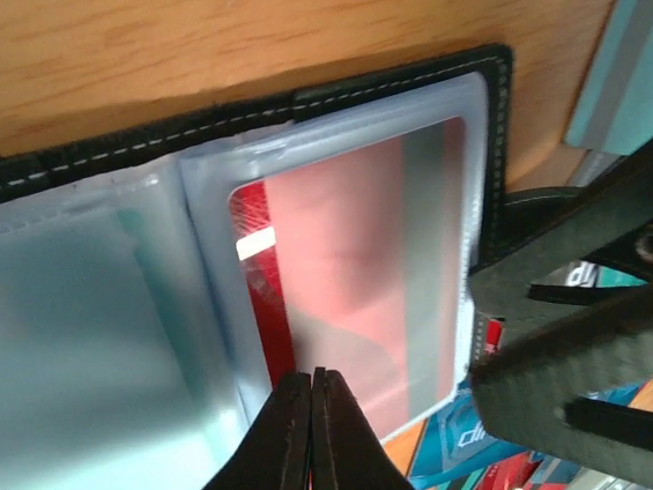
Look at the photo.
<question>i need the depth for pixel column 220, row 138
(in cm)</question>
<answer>7.8 centimetres</answer>
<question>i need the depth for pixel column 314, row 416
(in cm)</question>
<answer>7.4 centimetres</answer>
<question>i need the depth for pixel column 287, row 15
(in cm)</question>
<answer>7.8 centimetres</answer>
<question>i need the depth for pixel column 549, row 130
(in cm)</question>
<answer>12.7 centimetres</answer>
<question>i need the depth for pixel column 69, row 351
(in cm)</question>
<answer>7.7 centimetres</answer>
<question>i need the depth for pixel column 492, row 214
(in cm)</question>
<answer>12.3 centimetres</answer>
